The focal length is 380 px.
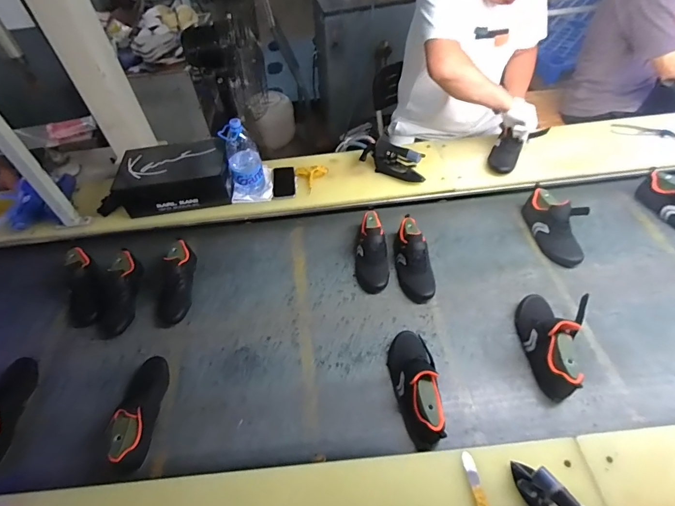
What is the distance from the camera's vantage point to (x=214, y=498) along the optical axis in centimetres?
71.6

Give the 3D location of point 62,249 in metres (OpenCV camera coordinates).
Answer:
(-0.865, -0.008, 1.161)

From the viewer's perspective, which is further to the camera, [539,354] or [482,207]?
[482,207]

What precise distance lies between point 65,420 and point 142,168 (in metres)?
0.762

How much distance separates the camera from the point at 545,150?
136.4cm

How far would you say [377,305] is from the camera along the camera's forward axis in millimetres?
1040

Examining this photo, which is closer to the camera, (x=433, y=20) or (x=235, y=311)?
(x=235, y=311)

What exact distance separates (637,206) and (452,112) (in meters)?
0.653

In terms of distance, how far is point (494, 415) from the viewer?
839 mm

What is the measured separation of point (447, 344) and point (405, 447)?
0.897 ft

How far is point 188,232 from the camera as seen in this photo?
48.07 inches

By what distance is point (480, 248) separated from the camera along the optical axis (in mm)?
1153

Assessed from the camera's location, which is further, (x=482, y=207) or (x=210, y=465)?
(x=482, y=207)

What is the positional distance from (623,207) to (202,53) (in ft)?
4.931

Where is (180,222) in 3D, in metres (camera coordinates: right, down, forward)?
(-0.527, -0.099, 1.261)

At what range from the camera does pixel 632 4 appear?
4.296ft

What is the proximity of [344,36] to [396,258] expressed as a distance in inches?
61.08

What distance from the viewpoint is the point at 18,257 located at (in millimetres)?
1176

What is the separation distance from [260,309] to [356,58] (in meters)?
1.720

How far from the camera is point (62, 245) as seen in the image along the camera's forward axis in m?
1.173

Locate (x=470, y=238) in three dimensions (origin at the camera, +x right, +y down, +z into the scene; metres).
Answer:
(0.401, -0.042, 1.179)

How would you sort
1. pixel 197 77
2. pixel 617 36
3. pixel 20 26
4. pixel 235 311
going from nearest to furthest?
pixel 235 311, pixel 20 26, pixel 617 36, pixel 197 77

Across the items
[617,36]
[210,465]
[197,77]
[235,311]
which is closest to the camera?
[210,465]
